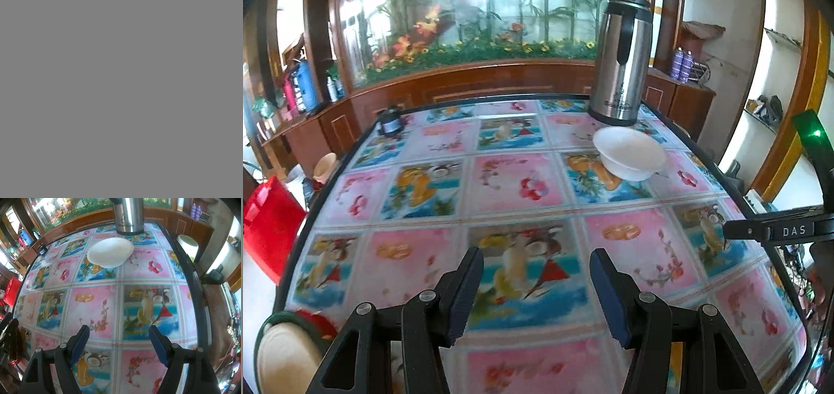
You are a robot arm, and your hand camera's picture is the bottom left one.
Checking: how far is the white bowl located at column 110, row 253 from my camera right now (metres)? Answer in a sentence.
The white bowl located at column 110, row 253 sits 0.294 metres from the camera.

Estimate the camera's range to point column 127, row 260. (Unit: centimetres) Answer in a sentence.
Measured from the camera, point column 127, row 260 is 27.2 centimetres away.

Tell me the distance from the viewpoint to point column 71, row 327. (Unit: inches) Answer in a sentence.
Point column 71, row 327 sits 8.0 inches from the camera.

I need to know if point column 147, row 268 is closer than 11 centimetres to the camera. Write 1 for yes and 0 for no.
0

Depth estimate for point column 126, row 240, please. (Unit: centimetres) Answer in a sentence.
From where the picture was taken, point column 126, row 240 is about 25.2 centimetres away.

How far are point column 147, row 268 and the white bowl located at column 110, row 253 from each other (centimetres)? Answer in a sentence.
A straight line from point column 147, row 268 to the white bowl located at column 110, row 253 would be 13.6 centimetres long.

